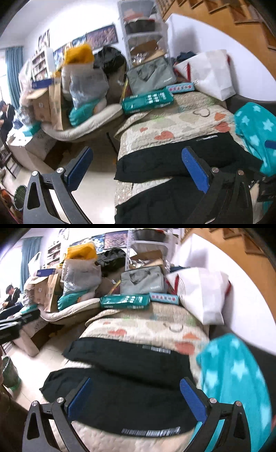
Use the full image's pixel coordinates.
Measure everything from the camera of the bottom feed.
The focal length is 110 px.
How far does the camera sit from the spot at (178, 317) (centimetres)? ~65.0 cm
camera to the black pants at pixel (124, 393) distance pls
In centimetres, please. ~27.9 cm
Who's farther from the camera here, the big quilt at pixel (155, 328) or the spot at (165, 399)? The big quilt at pixel (155, 328)
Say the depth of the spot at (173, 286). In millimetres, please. ~627 mm
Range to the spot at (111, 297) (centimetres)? ~68.5 cm
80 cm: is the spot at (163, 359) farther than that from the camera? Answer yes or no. No
